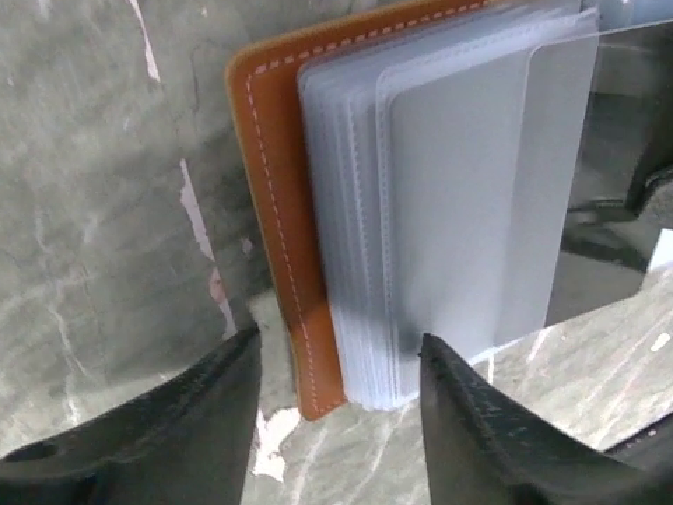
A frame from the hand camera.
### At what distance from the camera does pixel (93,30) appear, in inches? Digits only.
3.9

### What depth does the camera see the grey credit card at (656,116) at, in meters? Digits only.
0.144

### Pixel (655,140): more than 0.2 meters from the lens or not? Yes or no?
no

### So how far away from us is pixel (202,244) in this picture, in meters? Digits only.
0.131

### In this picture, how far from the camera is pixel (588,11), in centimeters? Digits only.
12.2

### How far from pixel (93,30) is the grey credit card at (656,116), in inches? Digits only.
4.9

